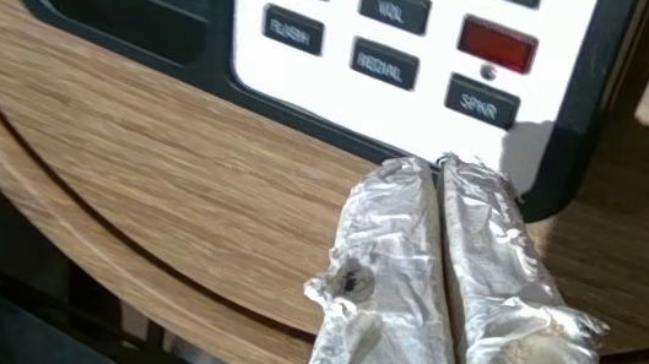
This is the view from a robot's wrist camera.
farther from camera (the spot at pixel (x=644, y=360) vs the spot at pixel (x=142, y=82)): the spot at pixel (x=142, y=82)
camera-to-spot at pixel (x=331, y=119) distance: 0.18 m
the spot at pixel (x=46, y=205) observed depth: 0.28 m
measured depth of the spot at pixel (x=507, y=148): 0.16 m
